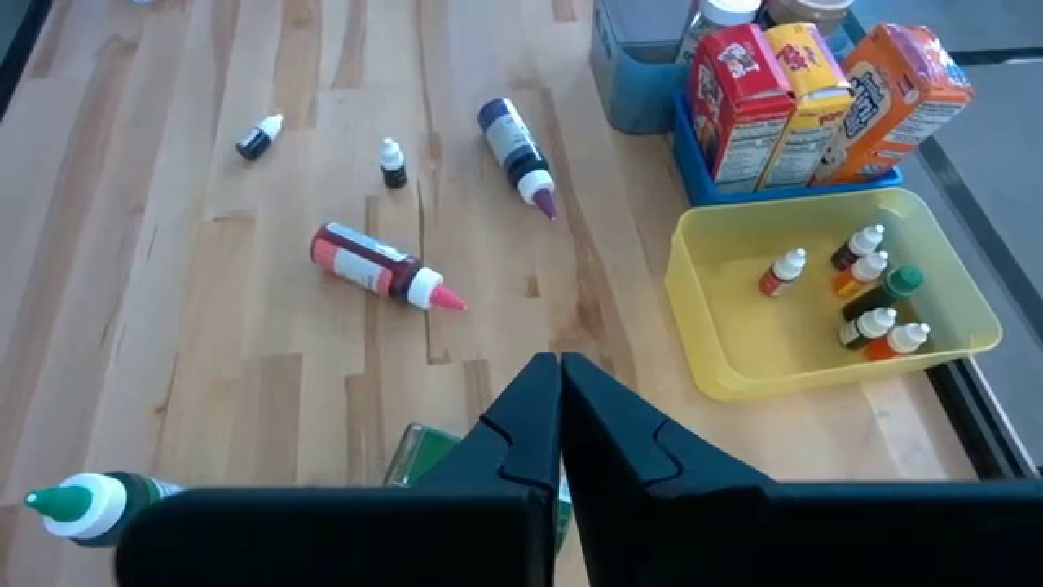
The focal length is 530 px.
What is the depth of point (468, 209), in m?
0.43
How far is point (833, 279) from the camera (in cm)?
41.5
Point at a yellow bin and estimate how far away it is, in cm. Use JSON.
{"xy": [734, 326], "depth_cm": 39.4}
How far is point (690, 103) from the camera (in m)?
0.41
